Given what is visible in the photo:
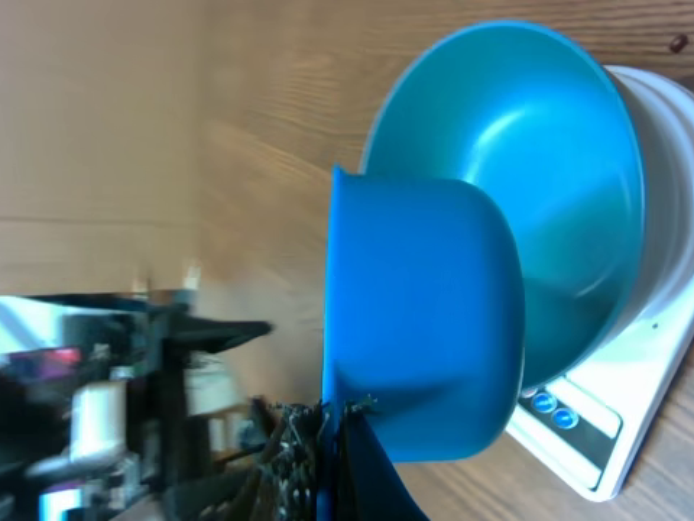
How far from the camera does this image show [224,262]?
2.765ft

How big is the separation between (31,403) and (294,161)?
1.265ft

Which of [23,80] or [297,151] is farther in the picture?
[23,80]

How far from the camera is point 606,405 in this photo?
24.5 cm

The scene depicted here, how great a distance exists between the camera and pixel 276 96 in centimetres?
63.0

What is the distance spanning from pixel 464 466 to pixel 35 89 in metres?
0.854

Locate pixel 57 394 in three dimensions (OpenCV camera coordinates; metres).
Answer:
(-0.207, 0.095, 0.328)

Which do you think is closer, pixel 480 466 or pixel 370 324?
pixel 370 324

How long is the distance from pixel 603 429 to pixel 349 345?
210 millimetres

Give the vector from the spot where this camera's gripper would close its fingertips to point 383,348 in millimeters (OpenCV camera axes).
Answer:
(10, -16, 6)

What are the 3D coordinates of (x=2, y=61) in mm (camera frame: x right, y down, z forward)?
(-548, -316, 725)

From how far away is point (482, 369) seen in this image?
4.07 inches

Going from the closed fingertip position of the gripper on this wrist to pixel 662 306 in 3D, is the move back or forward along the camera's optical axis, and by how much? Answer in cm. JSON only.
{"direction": "forward", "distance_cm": 11.8}

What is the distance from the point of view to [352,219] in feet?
0.367

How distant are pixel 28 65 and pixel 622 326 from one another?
90.7 cm

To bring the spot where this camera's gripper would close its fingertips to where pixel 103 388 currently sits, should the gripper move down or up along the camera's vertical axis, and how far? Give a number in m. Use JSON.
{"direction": "down", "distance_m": 0.038}

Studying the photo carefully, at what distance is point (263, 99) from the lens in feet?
2.195

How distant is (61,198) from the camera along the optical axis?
2.797 ft

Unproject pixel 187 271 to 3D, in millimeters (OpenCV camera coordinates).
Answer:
(-350, 24, 1020)

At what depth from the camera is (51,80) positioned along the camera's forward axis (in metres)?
0.766

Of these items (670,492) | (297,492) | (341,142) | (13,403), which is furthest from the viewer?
(341,142)

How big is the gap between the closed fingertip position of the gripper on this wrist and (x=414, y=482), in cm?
35.9

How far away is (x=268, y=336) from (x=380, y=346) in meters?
0.599

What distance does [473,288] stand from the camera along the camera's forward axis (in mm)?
107

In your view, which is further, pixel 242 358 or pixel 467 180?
pixel 242 358

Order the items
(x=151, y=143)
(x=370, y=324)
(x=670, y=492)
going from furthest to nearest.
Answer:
(x=151, y=143) > (x=670, y=492) > (x=370, y=324)

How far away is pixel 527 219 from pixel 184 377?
0.868ft
